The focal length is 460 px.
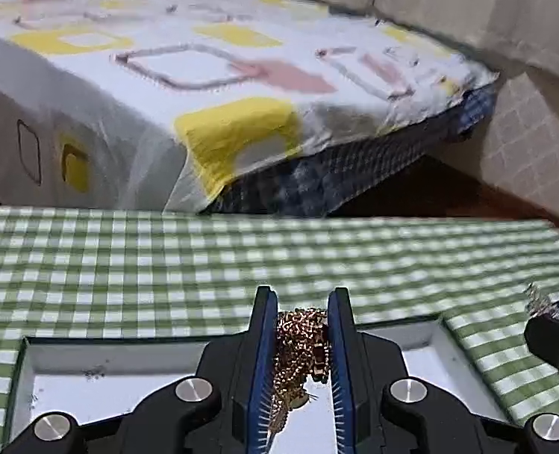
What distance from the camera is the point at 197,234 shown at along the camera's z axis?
0.502 meters

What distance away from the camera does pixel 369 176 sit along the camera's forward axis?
39.49 inches

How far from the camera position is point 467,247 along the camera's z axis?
55.6 cm

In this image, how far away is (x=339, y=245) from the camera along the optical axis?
1.724ft

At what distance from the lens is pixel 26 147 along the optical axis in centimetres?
75.3

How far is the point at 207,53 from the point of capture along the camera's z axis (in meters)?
0.833

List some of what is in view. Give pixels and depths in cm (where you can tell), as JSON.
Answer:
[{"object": "shallow green-walled tray", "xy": [24, 365], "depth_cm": 26.8}, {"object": "bunched gold chain", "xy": [300, 343]}]

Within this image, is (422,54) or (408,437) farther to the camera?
(422,54)

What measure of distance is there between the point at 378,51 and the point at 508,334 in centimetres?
102.7

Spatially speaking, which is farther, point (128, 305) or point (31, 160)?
point (31, 160)

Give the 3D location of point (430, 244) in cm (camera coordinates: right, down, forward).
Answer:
(18.6, 2.3, 55.0)

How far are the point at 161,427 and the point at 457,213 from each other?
1.616 metres

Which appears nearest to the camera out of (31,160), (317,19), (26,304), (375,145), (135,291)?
(26,304)

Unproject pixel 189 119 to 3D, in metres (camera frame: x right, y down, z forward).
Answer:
(-0.110, -0.130, 0.545)

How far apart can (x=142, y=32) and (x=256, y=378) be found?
97.6 cm

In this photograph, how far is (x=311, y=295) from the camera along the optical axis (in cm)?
43.9

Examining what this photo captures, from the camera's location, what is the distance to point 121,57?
72.0cm

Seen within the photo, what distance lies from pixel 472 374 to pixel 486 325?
0.349ft
